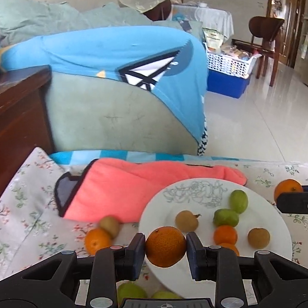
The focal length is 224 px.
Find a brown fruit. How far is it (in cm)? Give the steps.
Pixel: (109, 225)
Opposite edges: (102, 218), (119, 232)
Size in pixels = √((119 − 102)² + (232 − 218)²) = 22 px
True size ≈ 2.8 cm
Distance from the camera = focal length × true size / size in pixels = 224 × 2.8 / 22 = 28.5 cm
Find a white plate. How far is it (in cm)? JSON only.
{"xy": [281, 231], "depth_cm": 28.1}
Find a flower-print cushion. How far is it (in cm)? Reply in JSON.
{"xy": [17, 204], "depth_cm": 27.8}
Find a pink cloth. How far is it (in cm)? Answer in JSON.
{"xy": [119, 192], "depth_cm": 30.8}
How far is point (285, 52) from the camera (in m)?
3.595
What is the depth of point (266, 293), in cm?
7.1
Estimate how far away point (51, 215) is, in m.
0.304
